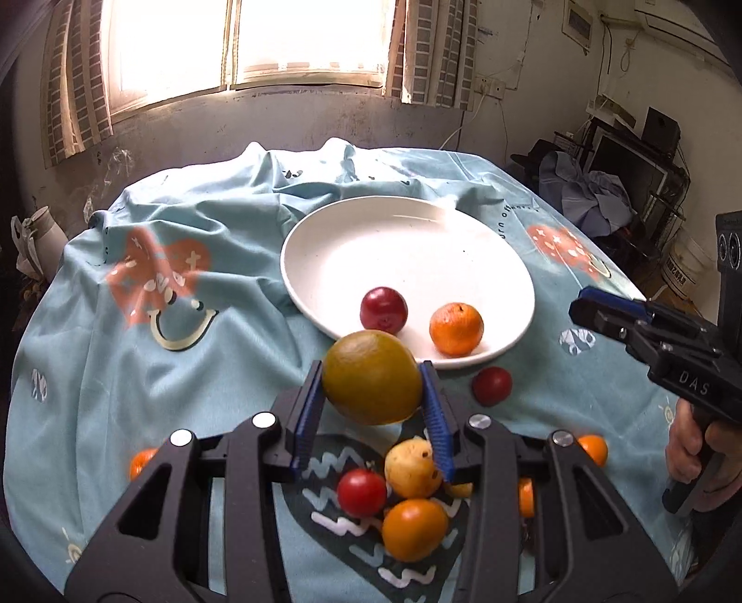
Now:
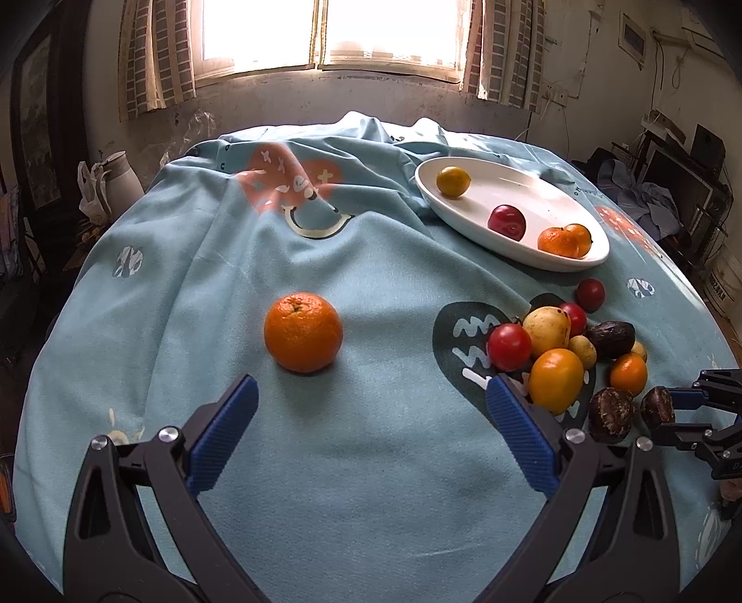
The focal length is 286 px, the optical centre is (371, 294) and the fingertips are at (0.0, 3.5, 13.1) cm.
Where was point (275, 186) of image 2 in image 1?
[144, 282]
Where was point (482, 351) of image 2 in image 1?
[335, 493]
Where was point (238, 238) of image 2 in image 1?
[112, 360]
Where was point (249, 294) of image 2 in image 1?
[118, 438]
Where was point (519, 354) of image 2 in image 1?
[371, 503]
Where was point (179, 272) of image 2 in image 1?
[72, 404]
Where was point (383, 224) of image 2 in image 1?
[236, 332]
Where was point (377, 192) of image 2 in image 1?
[236, 282]
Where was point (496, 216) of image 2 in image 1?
[367, 306]
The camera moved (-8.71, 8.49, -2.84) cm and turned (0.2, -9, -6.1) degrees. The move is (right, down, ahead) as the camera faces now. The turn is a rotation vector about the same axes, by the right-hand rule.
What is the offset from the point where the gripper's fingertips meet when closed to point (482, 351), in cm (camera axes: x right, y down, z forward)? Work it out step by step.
In image 1: (335, 493)
Lens distortion: too large to triangulate
Depth by eye ≈ 17.9 cm
Right of the camera ≈ 7.5 cm
Down from the camera ≈ 3.9 cm
From the fingertips = (right, down, depth) - fingertips = (7.5, 3.9, 17.9) - (0.0, 3.5, 13.1) = (7.5, 0.4, 4.8) cm
Between the fingers? no
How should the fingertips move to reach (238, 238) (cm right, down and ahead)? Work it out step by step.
In image 1: (112, 360)
Lens distortion: too large to triangulate
Depth by eye ≈ 22.7 cm
Right of the camera ≈ -11.6 cm
Down from the camera ≈ -4.9 cm
From the fingertips = (right, down, depth) - fingertips = (-11.6, -4.9, 22.7) - (0.0, 3.5, 13.1) = (-11.6, -8.4, 9.6) cm
Between the fingers? no
